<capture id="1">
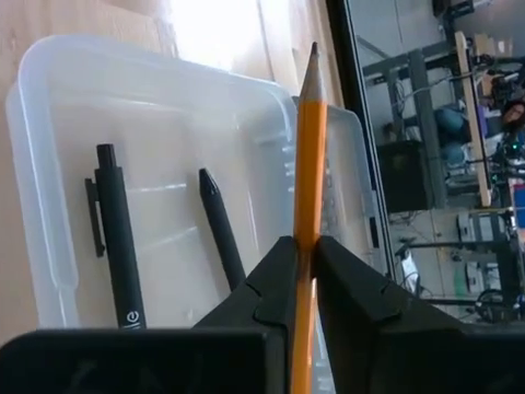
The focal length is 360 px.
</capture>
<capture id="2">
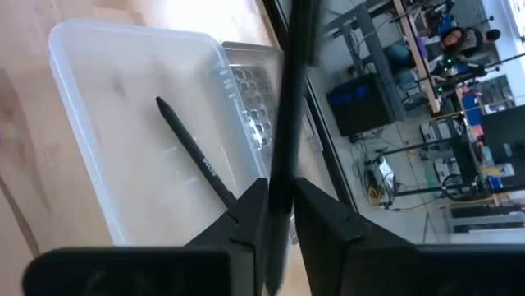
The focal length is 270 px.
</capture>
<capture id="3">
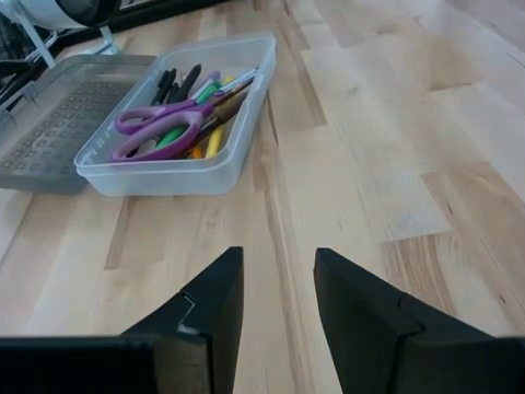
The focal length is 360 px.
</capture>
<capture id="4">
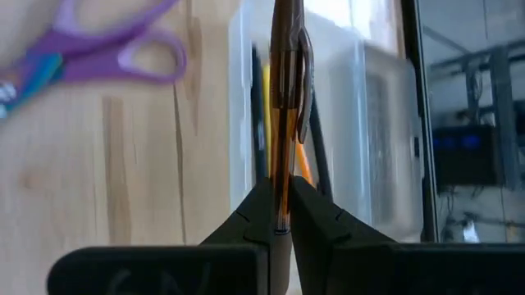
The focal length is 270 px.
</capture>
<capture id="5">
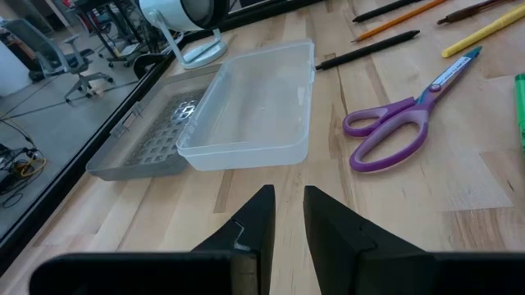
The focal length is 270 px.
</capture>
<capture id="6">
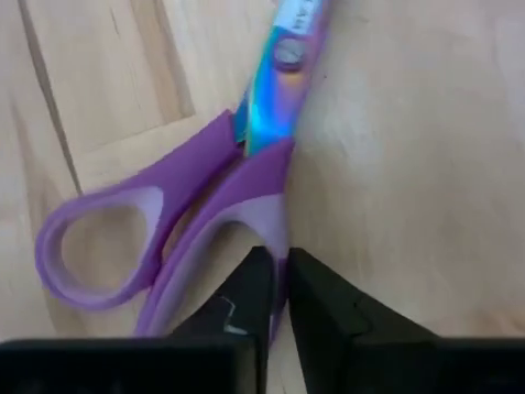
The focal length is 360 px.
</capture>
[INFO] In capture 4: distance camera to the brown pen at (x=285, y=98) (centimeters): 8.5
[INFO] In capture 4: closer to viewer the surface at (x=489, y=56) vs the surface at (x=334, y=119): surface at (x=334, y=119)
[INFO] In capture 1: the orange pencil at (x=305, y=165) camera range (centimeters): 9.3
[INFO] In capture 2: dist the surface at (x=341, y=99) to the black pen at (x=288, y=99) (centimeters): 274.4
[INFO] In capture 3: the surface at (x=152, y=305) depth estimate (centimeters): 21.8
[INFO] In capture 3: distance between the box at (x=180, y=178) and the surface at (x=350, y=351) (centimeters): 19.5
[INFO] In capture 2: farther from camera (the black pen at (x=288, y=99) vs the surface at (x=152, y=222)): surface at (x=152, y=222)
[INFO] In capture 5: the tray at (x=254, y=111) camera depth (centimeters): 34.4
